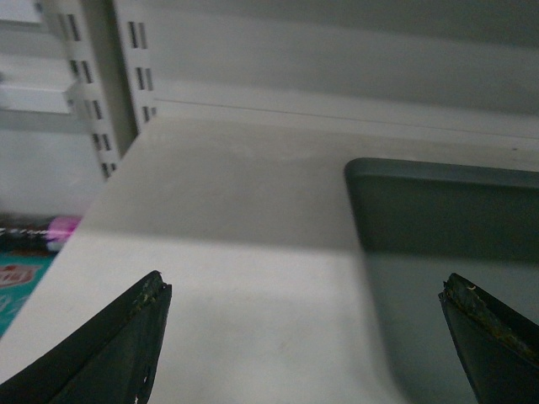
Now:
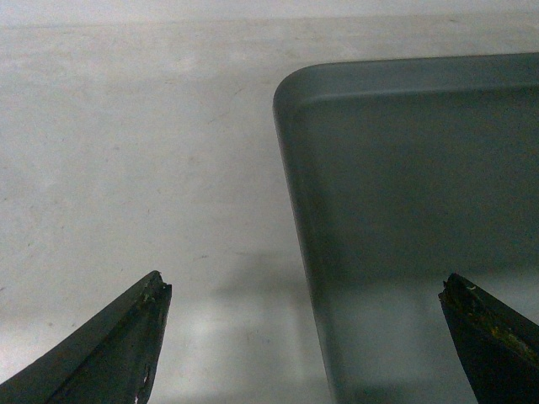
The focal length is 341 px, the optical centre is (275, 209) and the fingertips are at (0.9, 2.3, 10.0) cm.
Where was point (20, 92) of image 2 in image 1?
[211, 151]
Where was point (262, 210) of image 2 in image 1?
[333, 218]
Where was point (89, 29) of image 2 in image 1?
[242, 125]
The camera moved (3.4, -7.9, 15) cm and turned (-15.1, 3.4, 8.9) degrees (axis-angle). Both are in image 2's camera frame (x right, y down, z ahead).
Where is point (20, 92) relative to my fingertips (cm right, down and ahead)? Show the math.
Same point in image 1: (211, 151)
Lens distortion: small
Without the rotation = (211, 151) rotated by (15.1, -3.4, -8.9) degrees = (167, 64)
Shift in x = 167 - 20 = 147 px
Pixels from centre = 167 - 275 = -108 px
Depth = (focal length · move right - pixels from centre · move ahead) / shift = (341 · 3.4 - (-108) · 15) / 147 = (1159.4 - (-1620)) / 147 = 2779.4 / 147 = 18.9 cm
Right of the camera = (x - centre x) · depth / focal length = (20 - 275) · 18.9 / 341 = -14.1 cm
Down from the camera = (y - centre y) · depth / focal length = (92 - 209) · 18.9 / 341 = -6.5 cm
Offset = (right, down, depth) - fingertips = (-14.1, -6.5, 18.9) - (0.9, 2.3, 10.0) = (-15.0, -8.8, 8.9) cm
Would the fingertips close on that exact spot? no
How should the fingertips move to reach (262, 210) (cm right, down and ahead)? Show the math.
Same point in image 1: (333, 218)
Lens distortion: small
Without the rotation = (333, 218) rotated by (15.1, -3.4, -8.9) degrees = (307, 119)
Shift in y = 119 - 210 = -91 px
Pixels from centre = 119 - 209 = -90 px
Depth = (focal length · move down - pixels from centre · move ahead) / shift = (341 · (-7.9) - (-90) · 15) / (-91) = (-2693.9 - (-1350)) / (-91) = -1343.9 / (-91) = 14.8 cm
Right of the camera = (x - centre x) · depth / focal length = (262 - 275) · 14.8 / 341 = -0.6 cm
Down from the camera = (y - centre y) · depth / focal length = (210 - 209) · 14.8 / 341 = 0.0 cm
Offset = (right, down, depth) - fingertips = (-0.6, 0.0, 14.8) - (0.9, 2.3, 10.0) = (-1.5, -2.3, 4.8) cm
Would the fingertips close on that exact spot? no
